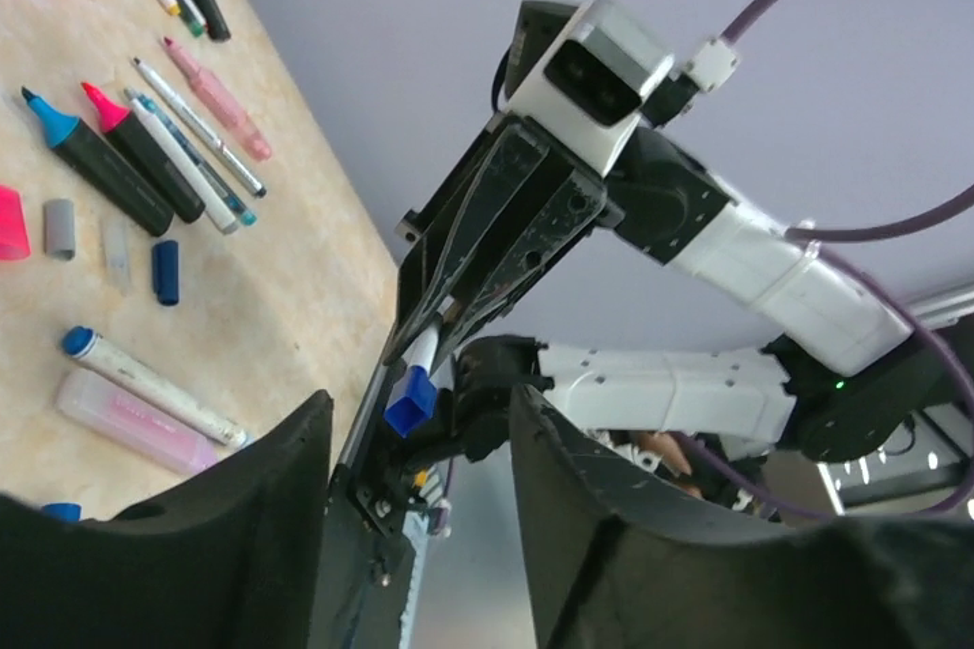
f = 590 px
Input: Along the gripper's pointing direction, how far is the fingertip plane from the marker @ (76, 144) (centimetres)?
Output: It's 19.1 cm.
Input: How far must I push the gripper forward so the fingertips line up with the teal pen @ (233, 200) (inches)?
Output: Estimated 10.7 in.
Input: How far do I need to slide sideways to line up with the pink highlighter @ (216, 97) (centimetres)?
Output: I'd say 16.6 cm left.
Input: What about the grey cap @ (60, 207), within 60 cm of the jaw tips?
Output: Yes
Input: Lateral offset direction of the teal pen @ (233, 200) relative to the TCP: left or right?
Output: Left, as far as I can tell.
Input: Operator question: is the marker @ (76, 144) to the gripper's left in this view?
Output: Yes
